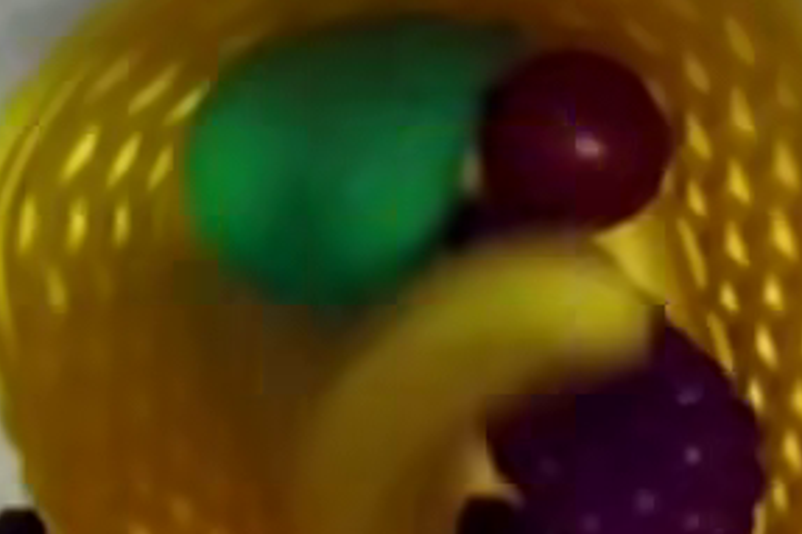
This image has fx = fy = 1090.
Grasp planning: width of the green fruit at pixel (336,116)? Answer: 6.1 centimeters.
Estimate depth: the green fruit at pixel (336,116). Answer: 24.4 centimeters.
